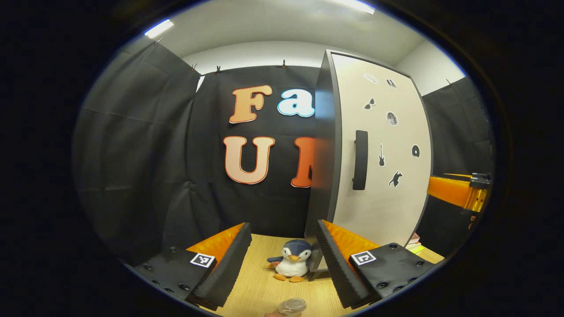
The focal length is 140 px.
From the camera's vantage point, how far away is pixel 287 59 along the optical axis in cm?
85.8

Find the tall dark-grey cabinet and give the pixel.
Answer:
(324, 153)

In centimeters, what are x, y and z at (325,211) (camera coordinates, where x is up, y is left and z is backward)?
(-14.8, -11.6, -32.9)

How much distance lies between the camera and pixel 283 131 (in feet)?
2.618

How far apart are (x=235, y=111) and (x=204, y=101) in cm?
28.9

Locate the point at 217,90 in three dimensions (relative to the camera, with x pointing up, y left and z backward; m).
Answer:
(0.591, 0.471, -0.840)

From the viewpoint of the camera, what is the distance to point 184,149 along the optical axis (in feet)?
2.533

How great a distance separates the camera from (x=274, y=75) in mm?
838

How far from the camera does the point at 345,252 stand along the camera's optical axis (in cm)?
7.6

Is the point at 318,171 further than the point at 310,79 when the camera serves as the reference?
No

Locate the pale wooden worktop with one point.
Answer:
(256, 286)

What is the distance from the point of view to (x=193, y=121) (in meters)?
0.808

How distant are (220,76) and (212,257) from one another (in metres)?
1.216

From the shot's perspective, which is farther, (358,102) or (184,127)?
(184,127)

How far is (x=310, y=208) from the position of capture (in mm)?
571

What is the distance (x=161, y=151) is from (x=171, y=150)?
7.6 centimetres

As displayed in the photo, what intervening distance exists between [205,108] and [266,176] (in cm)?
68.1

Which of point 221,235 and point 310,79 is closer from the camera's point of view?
point 221,235

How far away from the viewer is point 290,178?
76.2 cm
